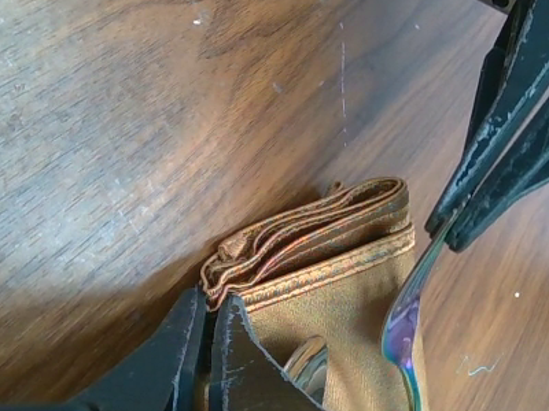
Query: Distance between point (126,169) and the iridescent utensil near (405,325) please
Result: Estimated: 10.0 centimeters.
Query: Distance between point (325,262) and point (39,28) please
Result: Estimated: 10.1 centimeters.
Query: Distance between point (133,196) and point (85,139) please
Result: Estimated: 1.9 centimeters.
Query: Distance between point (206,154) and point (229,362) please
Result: Estimated: 7.5 centimeters.
